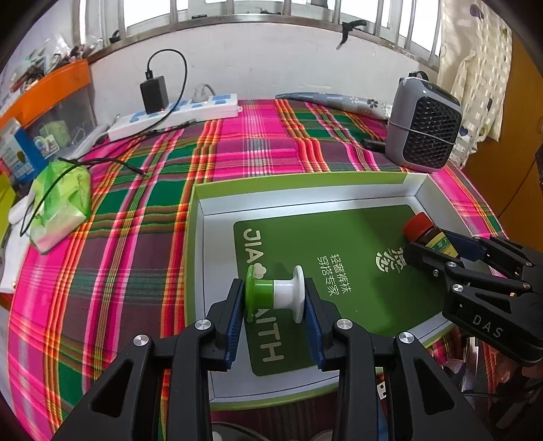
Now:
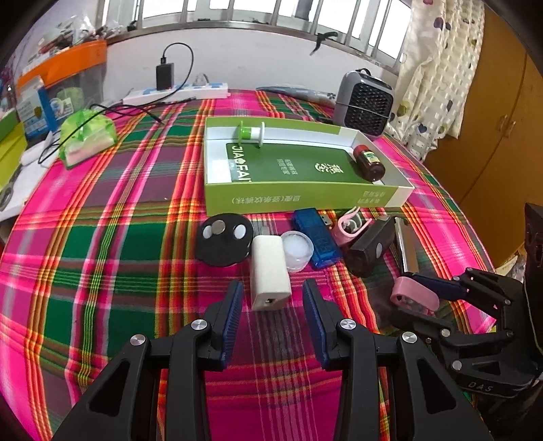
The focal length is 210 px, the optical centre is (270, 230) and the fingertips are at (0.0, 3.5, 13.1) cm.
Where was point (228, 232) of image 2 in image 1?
out of view
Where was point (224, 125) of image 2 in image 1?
[229, 193]
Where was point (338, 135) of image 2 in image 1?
[402, 185]
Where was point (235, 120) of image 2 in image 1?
[246, 180]
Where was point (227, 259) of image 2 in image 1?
out of view
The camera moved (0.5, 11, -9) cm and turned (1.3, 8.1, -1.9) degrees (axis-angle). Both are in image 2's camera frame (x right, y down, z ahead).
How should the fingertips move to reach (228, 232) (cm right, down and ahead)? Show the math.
Match in image 1: out of view, so can't triangulate
Depth ≈ 14.2 cm
Right of the camera = (x − centre x) × depth ÷ focal length = (228 − 270) × 14.2 ÷ 210 = -2.8 cm
Down from the camera = (y − centre y) × depth ÷ focal length = (232 − 230) × 14.2 ÷ 210 = 0.1 cm
Offset = (right, down, depth) − fingertips = (-2.8, 0.1, 14.2) − (0.0, 3.5, 13.1) = (-2.8, -3.4, 1.1) cm
Is that point where the fingertips would close? no
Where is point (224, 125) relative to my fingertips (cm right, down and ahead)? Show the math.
Match in image 1: (229, 193)
Lens distortion: too large to triangulate
Depth ≈ 24.2 cm
Right of the camera ≈ -6.0 cm
Down from the camera ≈ -13.6 cm
Offset = (right, down, depth) − fingertips = (-6.0, -13.6, 24.2) − (0.0, 3.5, 13.1) = (-6.0, -17.1, 11.1) cm
Is that point where the fingertips would close? no
